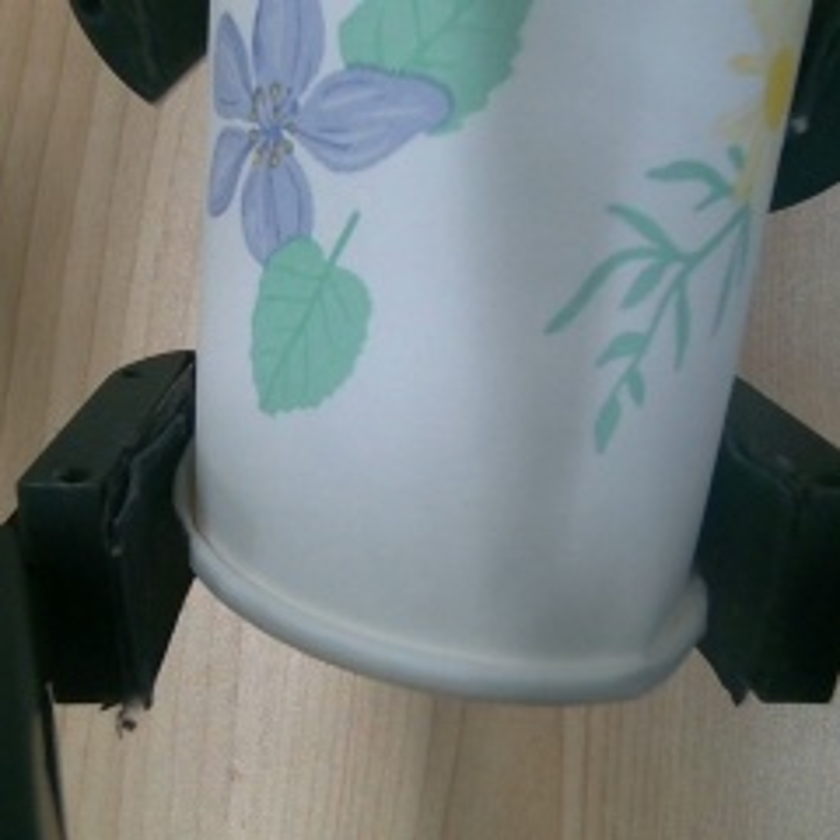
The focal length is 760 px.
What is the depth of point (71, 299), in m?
0.177
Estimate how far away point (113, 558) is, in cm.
7.2
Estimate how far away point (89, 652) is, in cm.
7.6
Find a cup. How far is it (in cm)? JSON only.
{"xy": [470, 351], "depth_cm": 5.8}
